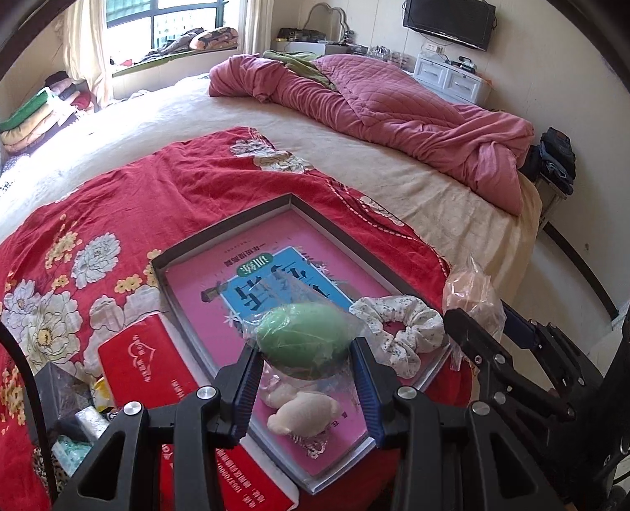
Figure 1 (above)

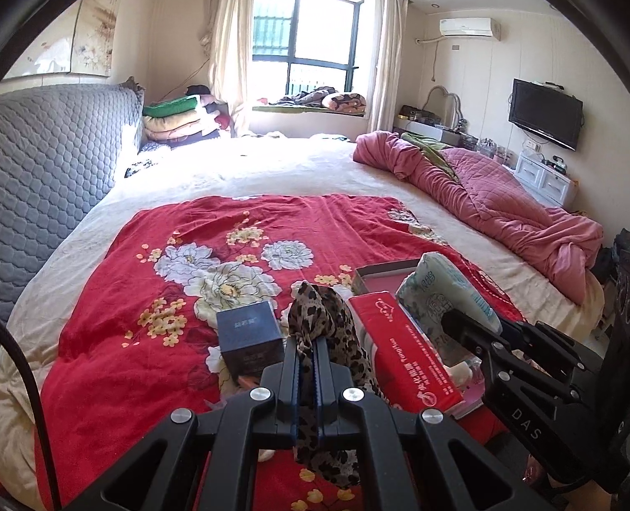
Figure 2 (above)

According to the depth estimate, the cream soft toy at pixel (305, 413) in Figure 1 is 169mm from the camera.
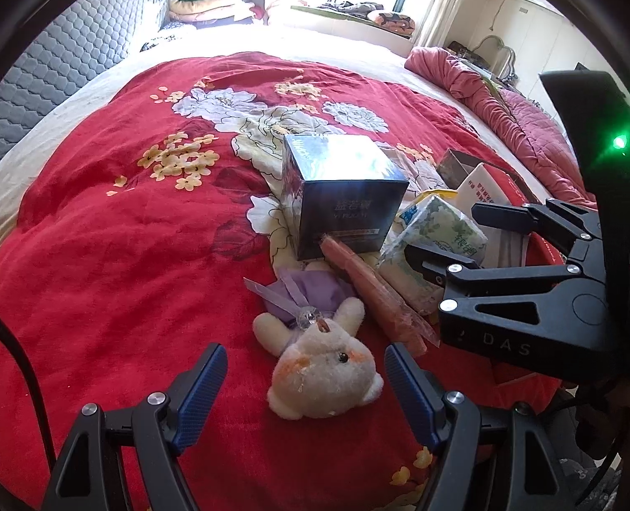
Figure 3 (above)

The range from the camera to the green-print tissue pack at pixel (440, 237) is 163mm.
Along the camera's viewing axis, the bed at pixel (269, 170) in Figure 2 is 1017mm out.
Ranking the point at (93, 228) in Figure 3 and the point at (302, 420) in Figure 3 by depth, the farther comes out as the point at (93, 228) in Figure 3.
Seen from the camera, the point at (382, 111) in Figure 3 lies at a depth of 405mm.
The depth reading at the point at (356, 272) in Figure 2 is 441mm.
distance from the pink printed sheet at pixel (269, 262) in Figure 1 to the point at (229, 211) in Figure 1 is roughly 123mm
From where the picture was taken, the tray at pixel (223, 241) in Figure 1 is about 329mm away.
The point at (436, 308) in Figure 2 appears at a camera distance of 160mm.
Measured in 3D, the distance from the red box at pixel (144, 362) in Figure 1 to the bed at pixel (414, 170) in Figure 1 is 617mm.
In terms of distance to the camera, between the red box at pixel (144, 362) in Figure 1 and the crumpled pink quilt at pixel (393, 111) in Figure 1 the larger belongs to the crumpled pink quilt.
